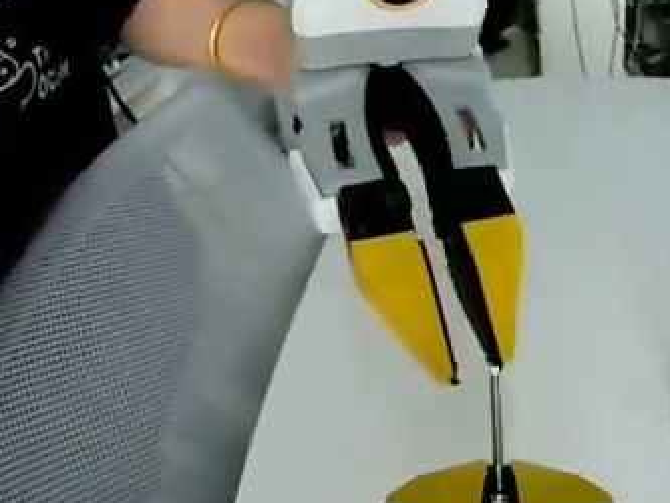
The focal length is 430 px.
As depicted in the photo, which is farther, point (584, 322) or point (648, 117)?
point (648, 117)

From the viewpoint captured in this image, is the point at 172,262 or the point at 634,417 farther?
the point at 172,262

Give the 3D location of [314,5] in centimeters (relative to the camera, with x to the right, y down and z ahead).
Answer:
(-1.4, -8.7, 13.6)

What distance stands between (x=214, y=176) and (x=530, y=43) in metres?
2.959

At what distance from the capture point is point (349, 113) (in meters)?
0.156

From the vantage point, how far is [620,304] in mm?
211

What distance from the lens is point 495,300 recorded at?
11.9 centimetres

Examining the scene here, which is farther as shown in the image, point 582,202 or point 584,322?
point 582,202

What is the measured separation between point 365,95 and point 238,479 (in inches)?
11.50

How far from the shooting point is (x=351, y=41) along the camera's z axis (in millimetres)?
151

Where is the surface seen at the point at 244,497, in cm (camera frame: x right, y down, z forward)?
(-6.2, 13.5, 21.3)

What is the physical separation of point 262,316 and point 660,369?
287mm

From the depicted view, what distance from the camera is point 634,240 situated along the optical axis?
0.240 meters

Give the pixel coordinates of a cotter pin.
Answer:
(495, 419)

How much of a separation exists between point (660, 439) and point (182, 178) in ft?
1.126

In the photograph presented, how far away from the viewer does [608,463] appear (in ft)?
0.503

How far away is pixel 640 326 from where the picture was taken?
195 mm

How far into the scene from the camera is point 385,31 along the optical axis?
148 millimetres
